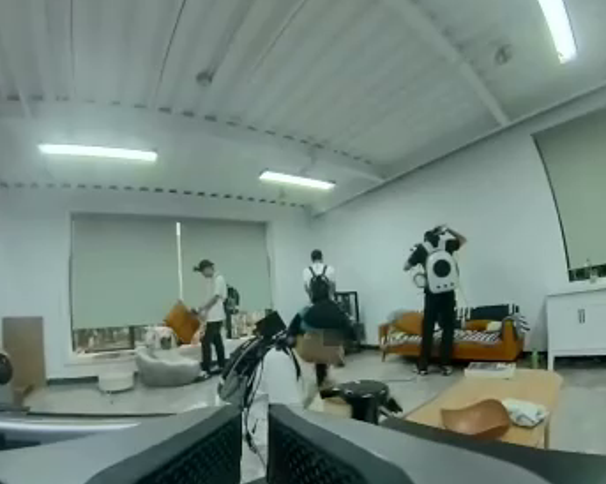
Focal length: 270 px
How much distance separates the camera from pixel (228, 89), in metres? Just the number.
2.246
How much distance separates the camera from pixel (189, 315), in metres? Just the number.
3.829
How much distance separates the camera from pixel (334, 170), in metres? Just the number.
4.025
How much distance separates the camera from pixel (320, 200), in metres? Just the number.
5.285
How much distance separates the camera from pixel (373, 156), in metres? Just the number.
3.869
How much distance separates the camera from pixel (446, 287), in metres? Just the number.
2.617
